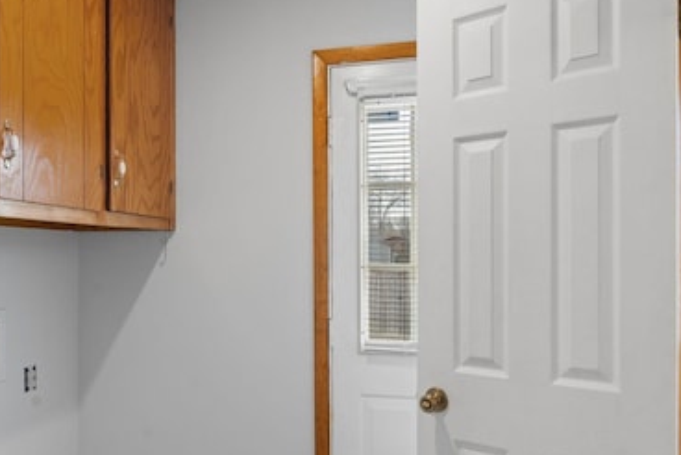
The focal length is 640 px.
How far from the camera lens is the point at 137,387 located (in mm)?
2559

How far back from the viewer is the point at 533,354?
4.90 feet

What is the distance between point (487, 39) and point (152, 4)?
138 centimetres

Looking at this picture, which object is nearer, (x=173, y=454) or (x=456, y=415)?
(x=456, y=415)

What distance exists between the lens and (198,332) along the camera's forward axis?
250 cm

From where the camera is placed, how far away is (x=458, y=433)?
1625 millimetres

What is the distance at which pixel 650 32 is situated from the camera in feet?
4.47

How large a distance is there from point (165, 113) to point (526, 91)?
1.48 m

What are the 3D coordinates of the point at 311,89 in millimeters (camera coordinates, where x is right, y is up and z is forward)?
(-106, 508, 2421)

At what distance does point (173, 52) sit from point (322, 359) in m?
1.33

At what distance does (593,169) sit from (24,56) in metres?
1.47

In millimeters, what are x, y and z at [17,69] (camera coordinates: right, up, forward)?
(-847, 413, 1723)

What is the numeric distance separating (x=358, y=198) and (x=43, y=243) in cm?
120

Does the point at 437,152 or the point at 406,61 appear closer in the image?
the point at 437,152

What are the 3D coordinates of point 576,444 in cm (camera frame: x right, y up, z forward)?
(53, -49, 142)

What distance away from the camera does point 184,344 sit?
2516mm

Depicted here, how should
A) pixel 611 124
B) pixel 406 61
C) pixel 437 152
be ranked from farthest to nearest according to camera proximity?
pixel 406 61 > pixel 437 152 > pixel 611 124

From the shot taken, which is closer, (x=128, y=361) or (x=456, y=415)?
(x=456, y=415)

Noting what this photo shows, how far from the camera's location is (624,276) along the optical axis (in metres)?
1.38

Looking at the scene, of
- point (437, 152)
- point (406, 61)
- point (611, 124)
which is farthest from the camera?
point (406, 61)

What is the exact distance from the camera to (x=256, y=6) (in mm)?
2510

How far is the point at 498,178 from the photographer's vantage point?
5.20ft

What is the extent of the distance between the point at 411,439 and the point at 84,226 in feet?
4.55
